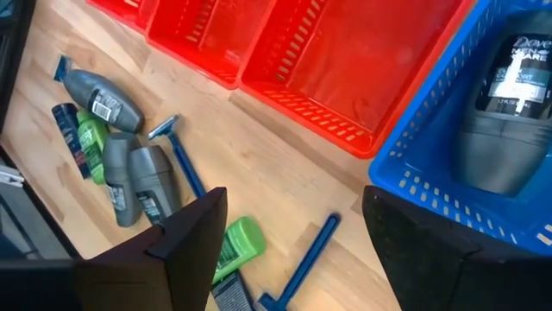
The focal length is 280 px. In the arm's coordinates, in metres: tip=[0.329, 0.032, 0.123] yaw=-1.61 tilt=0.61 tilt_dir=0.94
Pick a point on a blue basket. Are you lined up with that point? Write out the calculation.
Blue basket: pixel (410, 164)
Going straight down, the gripper lands at: (370, 172)
Gap right in the image ≈ 0.029 m
Gap up in the image ≈ 0.008 m
Image right, in the arm's axes = (cos(yaw), sin(yaw)) = (cos(-1.61), sin(-1.61)) = (-0.039, -0.999)
Image up, in the arm's axes = (-sin(yaw), cos(yaw)) = (0.999, -0.039)
Move = gap right × image right + gap up × image up = 0.029 × (-0.039, -0.999) + 0.008 × (0.999, -0.039) = (0.007, -0.029) m
New position = tip + move = (0.329, 0.032) + (0.007, -0.029) = (0.336, 0.003) m
Distance to move = √(0.007² + (-0.029)²) = 0.030 m
Lined up (within 0.02 m)? 0.030 ≥ 0.02, so no
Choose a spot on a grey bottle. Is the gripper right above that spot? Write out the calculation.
Grey bottle: pixel (152, 173)
Going straight down, the gripper lands at: (370, 172)
Gap right in the image ≈ -0.204 m
Gap up in the image ≈ -0.006 m
Image right, in the arm's axes = (cos(yaw), sin(yaw)) = (cos(-1.61), sin(-1.61)) = (-0.039, -0.999)
Image up, in the arm's axes = (-sin(yaw), cos(yaw)) = (0.999, -0.039)
Move = gap right × image right + gap up × image up = -0.204 × (-0.039, -0.999) + (-0.006) × (0.999, -0.039) = (0.002, 0.204) m
New position = tip + move = (0.329, 0.032) + (0.002, 0.204) = (0.331, 0.236) m
Distance to move = √(0.002² + 0.204²) = 0.204 m
Lined up (within 0.02 m)? 0.204 ≥ 0.02, so no
